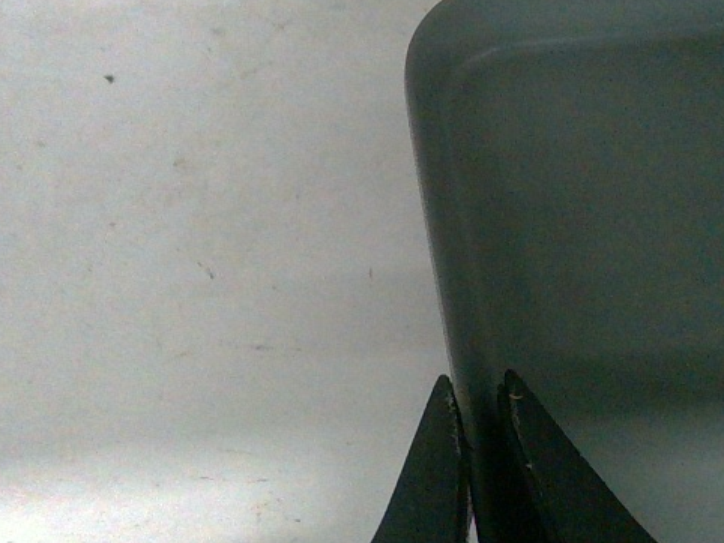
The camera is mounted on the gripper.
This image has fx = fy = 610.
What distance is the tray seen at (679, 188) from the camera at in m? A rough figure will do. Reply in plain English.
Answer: About 0.12m from the camera.
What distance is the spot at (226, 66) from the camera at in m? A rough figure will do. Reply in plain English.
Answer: About 0.18m from the camera.
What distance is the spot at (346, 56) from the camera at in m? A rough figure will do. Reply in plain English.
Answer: About 0.18m from the camera.
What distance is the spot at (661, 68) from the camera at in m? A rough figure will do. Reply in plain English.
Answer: About 0.14m from the camera.
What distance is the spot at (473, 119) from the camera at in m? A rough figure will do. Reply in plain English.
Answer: About 0.14m from the camera.
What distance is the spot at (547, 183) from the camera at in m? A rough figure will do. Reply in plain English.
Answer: About 0.13m from the camera.
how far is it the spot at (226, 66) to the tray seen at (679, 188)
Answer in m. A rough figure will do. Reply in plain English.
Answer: The distance is about 0.13m.
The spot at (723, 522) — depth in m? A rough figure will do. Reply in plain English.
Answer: The camera is 0.09m from the spot at (723, 522).
